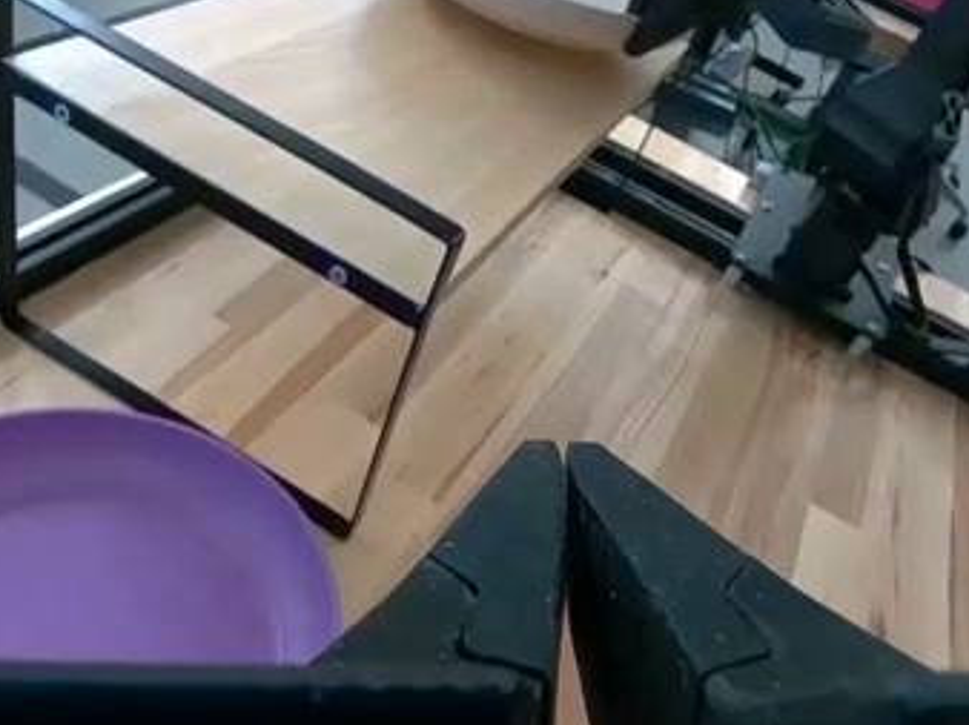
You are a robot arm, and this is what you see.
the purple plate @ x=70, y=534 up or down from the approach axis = down
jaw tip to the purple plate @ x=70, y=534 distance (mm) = 328
